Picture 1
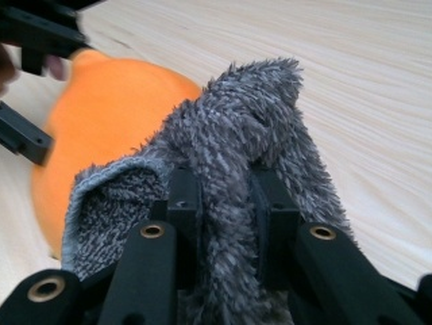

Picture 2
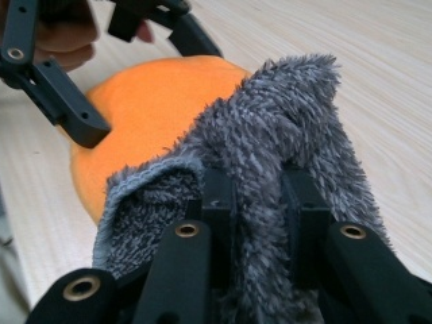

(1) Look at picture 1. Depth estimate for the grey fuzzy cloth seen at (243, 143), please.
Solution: 9.0 centimeters
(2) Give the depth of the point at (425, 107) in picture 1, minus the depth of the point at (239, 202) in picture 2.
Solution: 18.0 centimeters
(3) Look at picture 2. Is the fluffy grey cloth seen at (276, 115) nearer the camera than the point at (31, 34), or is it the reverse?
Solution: the fluffy grey cloth seen at (276, 115)
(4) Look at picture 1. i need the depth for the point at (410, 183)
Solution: 21.5 centimeters
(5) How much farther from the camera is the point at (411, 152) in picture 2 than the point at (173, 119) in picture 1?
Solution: 13.4 centimeters
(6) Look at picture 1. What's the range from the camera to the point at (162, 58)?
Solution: 36.3 centimeters
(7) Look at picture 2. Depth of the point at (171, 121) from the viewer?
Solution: 14.3 centimeters
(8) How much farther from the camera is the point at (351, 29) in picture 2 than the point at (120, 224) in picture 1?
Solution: 26.1 centimeters
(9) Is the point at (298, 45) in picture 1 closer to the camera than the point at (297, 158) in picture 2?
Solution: nope
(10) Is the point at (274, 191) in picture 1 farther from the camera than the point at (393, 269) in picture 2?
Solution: yep
